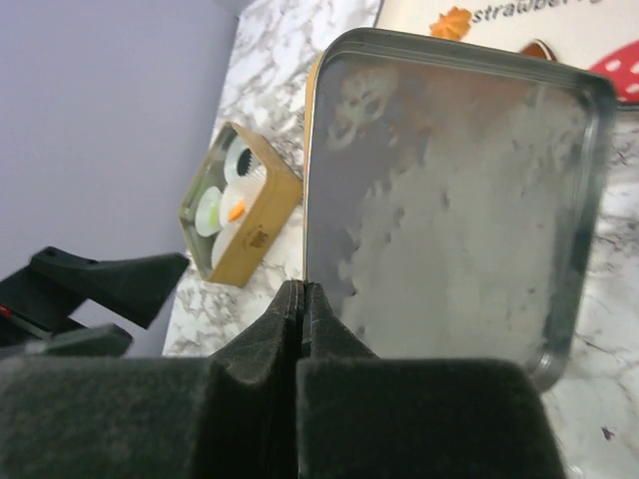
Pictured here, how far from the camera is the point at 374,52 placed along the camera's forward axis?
14.1cm

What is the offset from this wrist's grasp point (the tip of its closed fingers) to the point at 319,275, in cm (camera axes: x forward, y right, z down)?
(0.4, 0.4, -0.6)

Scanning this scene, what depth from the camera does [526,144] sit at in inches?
6.87

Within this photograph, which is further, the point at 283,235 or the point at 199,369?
the point at 283,235

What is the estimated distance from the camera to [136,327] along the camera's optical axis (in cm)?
70.9

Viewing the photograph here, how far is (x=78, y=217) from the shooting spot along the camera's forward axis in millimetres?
641

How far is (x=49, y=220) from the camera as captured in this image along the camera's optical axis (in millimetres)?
613

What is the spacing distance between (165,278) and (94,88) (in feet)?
1.750

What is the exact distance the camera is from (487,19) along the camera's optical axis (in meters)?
0.358

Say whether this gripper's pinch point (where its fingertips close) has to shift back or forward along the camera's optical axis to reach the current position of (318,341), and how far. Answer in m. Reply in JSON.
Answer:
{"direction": "back", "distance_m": 0.062}

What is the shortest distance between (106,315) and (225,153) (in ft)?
1.158

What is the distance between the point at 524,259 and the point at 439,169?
0.066m

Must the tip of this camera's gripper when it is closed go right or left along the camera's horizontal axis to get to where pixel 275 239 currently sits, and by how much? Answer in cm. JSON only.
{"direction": "left", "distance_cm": 5.8}

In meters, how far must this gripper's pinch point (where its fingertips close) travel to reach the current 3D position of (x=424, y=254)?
0.056

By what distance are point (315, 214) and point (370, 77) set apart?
0.054m

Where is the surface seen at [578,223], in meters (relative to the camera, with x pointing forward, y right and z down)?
(0.194, 0.128, -0.010)

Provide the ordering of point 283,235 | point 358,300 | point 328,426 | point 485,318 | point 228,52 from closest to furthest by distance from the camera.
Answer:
1. point 328,426
2. point 358,300
3. point 485,318
4. point 283,235
5. point 228,52

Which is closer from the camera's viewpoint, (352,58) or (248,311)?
(352,58)

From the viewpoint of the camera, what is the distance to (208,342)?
0.595 meters

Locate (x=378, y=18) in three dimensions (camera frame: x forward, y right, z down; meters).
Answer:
(0.447, 0.065, -0.258)

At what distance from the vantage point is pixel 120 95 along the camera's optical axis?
2.221 feet

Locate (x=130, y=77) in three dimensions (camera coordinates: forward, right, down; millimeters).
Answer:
(688, -341, -293)

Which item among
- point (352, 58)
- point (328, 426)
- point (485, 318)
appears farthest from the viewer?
point (485, 318)

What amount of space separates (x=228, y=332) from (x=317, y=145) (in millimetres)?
474

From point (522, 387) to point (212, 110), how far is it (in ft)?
2.772

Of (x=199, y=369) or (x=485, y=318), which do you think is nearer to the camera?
(x=199, y=369)

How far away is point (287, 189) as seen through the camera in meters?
0.488
